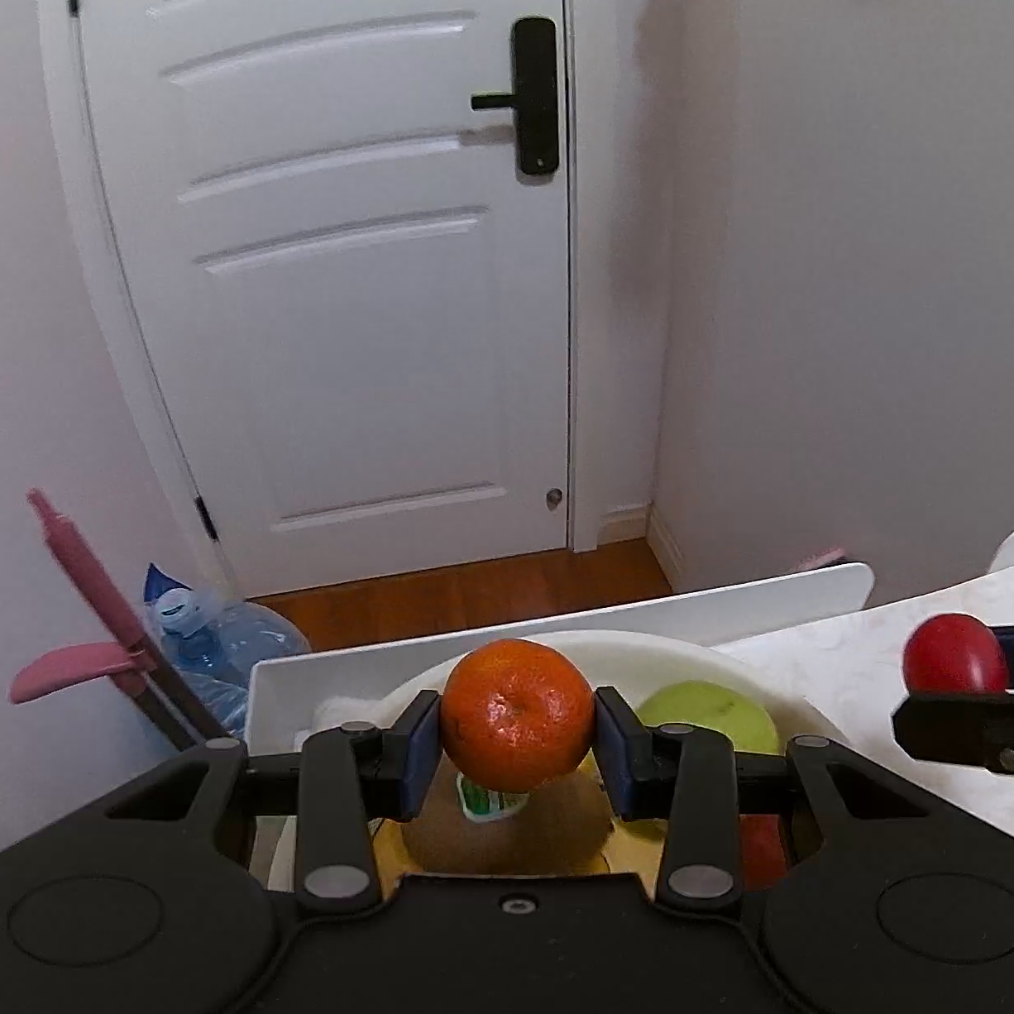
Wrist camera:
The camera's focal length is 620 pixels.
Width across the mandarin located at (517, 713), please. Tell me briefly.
About 0.033m across.
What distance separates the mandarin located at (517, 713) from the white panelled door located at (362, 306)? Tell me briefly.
approx 0.973m
